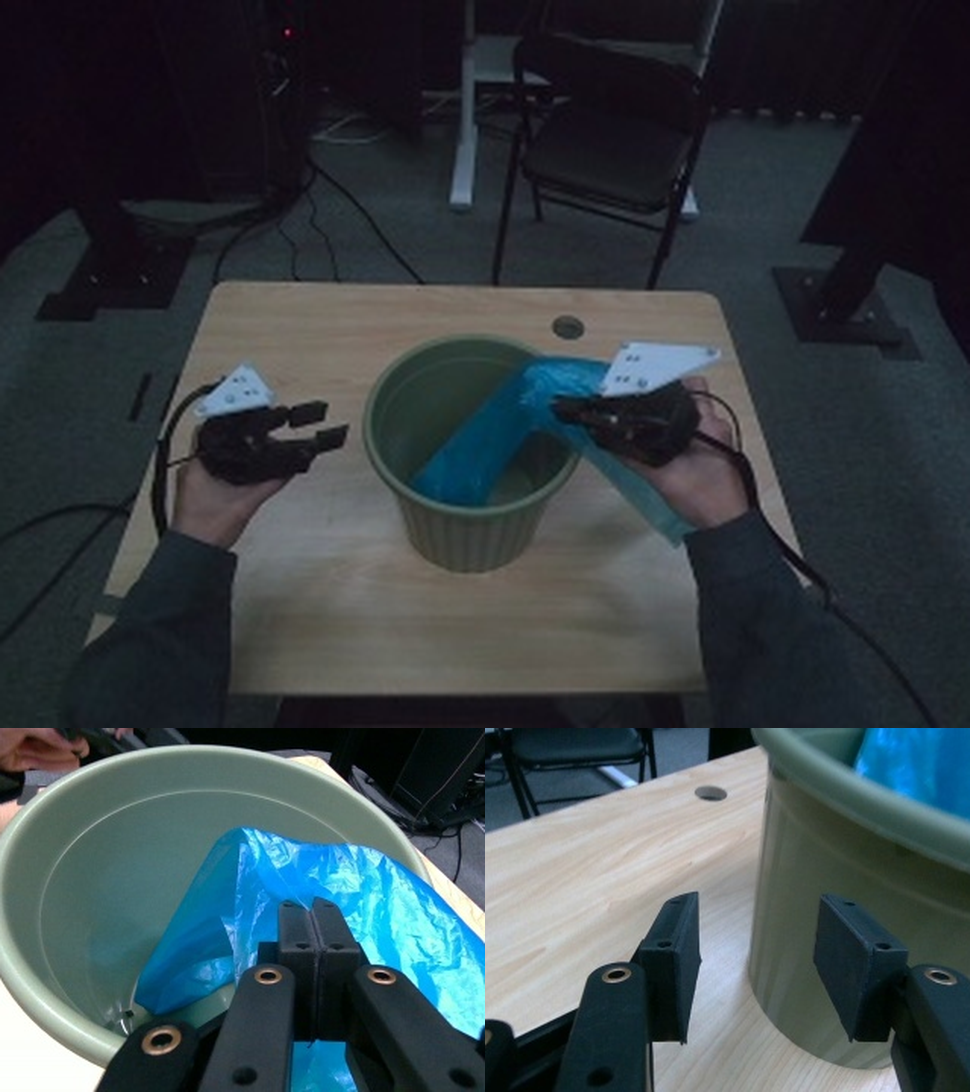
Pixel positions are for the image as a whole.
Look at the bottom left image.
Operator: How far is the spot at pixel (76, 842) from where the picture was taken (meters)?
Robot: About 0.203 m.
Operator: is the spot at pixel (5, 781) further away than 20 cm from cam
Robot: Yes.
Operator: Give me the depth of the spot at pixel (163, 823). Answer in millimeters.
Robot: The depth is 248 mm.
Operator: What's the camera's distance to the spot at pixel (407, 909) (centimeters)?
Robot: The camera is 12.3 cm from the spot at pixel (407, 909).
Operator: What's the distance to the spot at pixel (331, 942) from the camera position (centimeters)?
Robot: Depth: 8.0 cm.
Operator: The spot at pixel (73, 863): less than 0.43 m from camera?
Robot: Yes.
